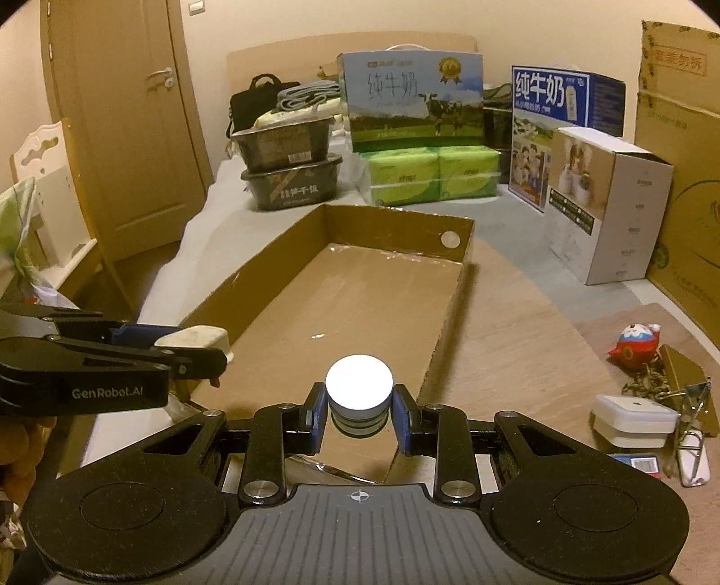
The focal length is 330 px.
Question: If I'm looking through this camera, how far away is the white square box located at (635, 421)? Spell it out.
Answer: seventeen centimetres

Question: Find the distance between pixel (447, 264) and the camera. Spell it out.
Answer: forty-two centimetres

Question: Less than 38 centimetres between the lens and the adapter located at (198, 339)?
Answer: yep

Question: Report the point-to-point distance between the adapter located at (198, 339) and the white square box located at (635, 421). Spell it out.
Answer: thirty centimetres

Question: In this picture, how far from the camera is the white lid located at (359, 383)? Spell it out.
Answer: twelve centimetres

